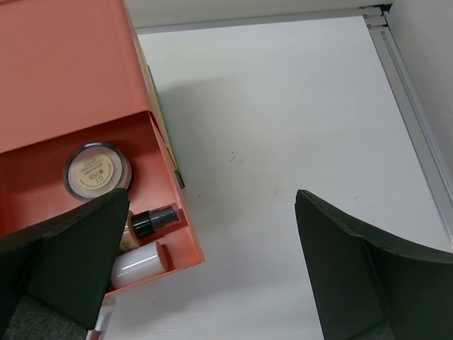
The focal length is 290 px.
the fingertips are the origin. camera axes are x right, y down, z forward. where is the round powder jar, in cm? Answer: (-11.7, -0.9, 13.7)
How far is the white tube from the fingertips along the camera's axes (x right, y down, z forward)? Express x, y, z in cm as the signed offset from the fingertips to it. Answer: (-6.2, 7.1, 10.2)
